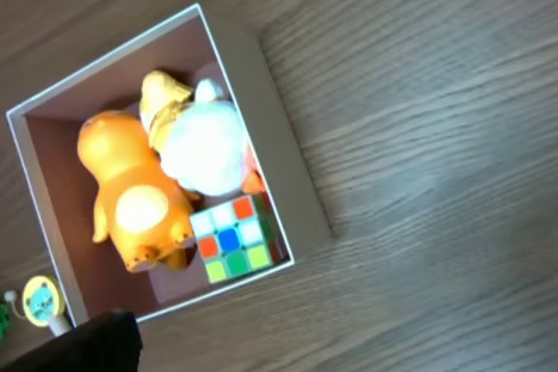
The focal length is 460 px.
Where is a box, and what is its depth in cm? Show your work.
Position in the image: (198, 47)
Edges: (37, 213), (288, 119)
Size in pixels = sqrt((288 - 37)^2 + (213 - 119)^2) = 268 px
Real size ≈ 21.6 cm
Depth = focal length * real size / size in pixels = 460 * 21.6 / 268 = 37.1 cm
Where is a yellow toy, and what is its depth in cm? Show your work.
Position in the image: (142, 207)
Edges: (124, 113), (149, 265)
Size in pixels = sqrt((149 - 124)^2 + (265 - 113)^2) = 154 px
Real size ≈ 13.2 cm
Depth = focal length * real size / size in pixels = 460 * 13.2 / 154 = 39.4 cm
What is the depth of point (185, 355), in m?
0.43
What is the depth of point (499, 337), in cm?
35.4
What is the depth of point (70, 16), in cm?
45.8
